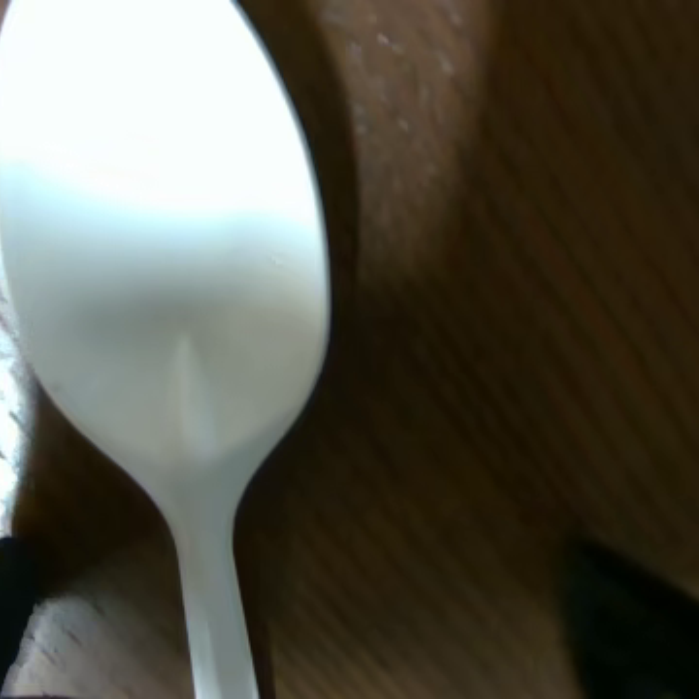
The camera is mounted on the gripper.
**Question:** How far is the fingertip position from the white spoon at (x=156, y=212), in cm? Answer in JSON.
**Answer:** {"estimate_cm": 5.6}

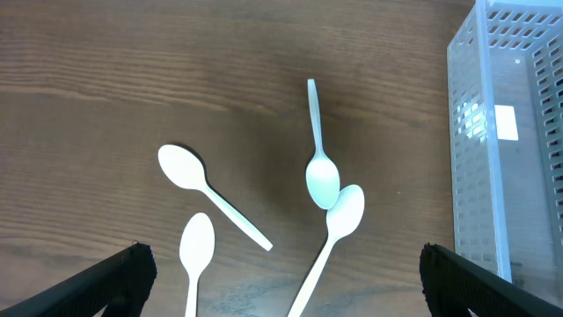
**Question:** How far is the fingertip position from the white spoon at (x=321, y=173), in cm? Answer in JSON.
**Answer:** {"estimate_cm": 22.9}

